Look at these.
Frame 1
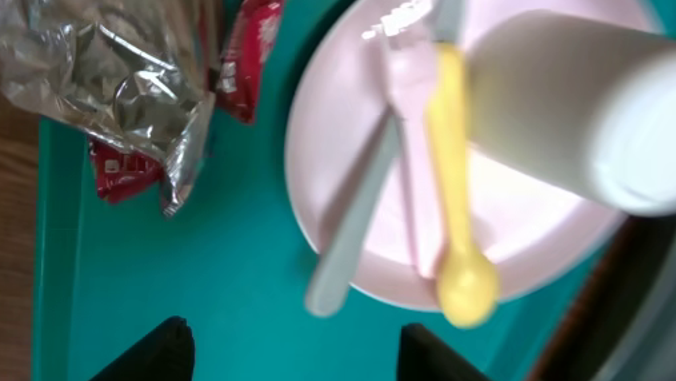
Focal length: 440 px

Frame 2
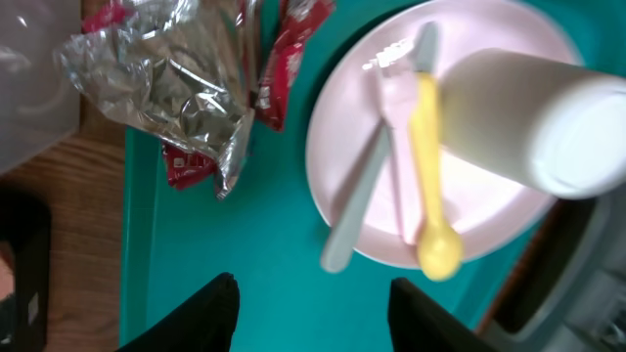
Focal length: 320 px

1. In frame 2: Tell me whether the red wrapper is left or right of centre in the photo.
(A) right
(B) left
B
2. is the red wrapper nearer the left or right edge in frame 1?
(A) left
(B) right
A
